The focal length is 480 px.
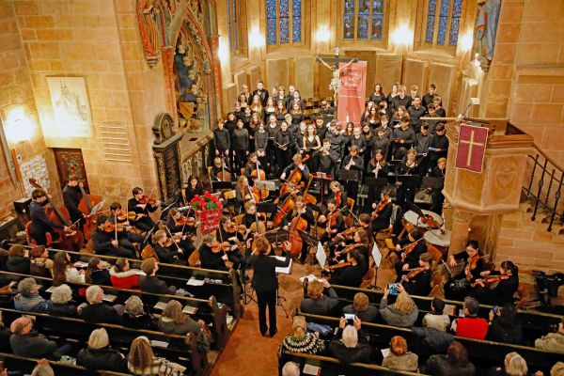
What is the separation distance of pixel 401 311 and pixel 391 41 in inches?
528

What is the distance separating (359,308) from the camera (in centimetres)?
604

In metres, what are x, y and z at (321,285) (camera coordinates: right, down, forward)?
(0.51, 1.27, 6.32)

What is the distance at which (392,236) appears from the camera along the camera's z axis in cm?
909

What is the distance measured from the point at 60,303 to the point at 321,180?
6067 millimetres

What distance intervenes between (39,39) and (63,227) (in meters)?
3.95

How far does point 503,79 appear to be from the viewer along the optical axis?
7.85 metres

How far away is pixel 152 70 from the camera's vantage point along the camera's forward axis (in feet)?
33.8

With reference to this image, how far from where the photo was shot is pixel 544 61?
24.5 ft

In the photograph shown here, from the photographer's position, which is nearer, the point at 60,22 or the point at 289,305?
the point at 289,305

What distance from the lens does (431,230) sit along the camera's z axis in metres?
8.82

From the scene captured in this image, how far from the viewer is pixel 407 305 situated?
598cm

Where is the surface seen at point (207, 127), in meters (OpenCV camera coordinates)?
(-2.10, -1.70, 13.59)

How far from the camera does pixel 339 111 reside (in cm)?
1400

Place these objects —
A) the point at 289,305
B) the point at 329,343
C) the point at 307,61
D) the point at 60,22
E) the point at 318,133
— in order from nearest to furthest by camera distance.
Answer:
the point at 329,343 < the point at 289,305 < the point at 60,22 < the point at 318,133 < the point at 307,61

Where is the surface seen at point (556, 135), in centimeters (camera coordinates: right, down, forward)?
(431, -82, 760)

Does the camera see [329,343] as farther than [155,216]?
No

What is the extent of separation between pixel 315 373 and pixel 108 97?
7195 mm

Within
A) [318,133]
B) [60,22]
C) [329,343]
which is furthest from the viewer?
[318,133]

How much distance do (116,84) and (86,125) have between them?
4.01 feet

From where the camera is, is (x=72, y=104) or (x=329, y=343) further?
(x=72, y=104)

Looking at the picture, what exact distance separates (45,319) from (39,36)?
20.4 ft

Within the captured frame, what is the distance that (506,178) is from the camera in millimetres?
7152
